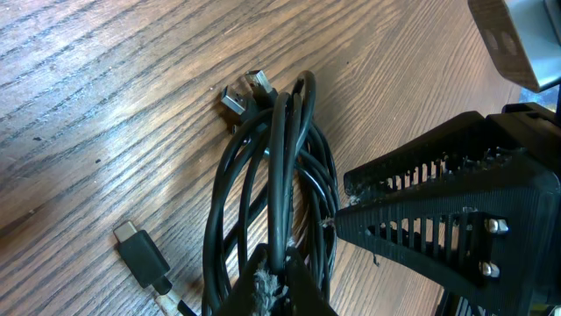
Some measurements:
Looking at this photo, what's the depth of point (28, 271)? Reply in plain English.
Approximately 10.3cm.
Estimate the camera's range to point (296, 121). Reply in plain English.
Depth: 10.8cm.
Distance from camera: which is greater, point (126, 263) or point (223, 36)? Reply in plain English.
Point (223, 36) is deeper.
Between point (223, 36) and point (126, 263), what's the distance? Reply in plain English.
Around 12.2cm, point to point.
Checking: how far is point (59, 77) from my camera right now? Reply in plain English.
It's 10.9cm away.
